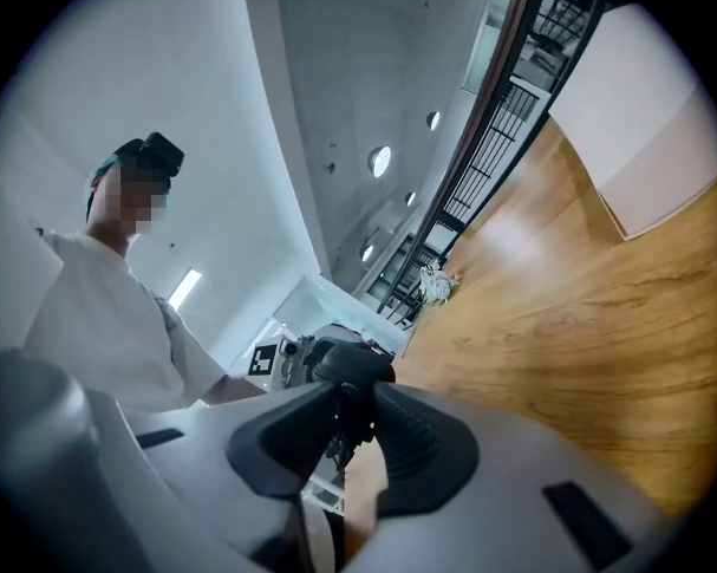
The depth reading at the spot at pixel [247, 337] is 2566 mm.
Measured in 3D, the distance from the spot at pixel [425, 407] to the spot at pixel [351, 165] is 4068 mm.
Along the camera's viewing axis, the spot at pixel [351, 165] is 3266 mm out.
